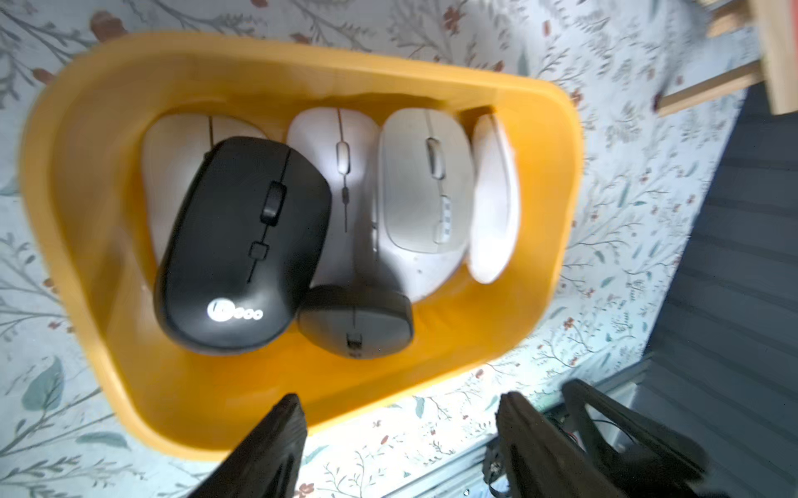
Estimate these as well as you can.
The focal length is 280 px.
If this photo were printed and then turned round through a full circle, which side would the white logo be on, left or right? Left
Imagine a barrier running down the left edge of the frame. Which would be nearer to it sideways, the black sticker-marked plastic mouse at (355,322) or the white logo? The white logo
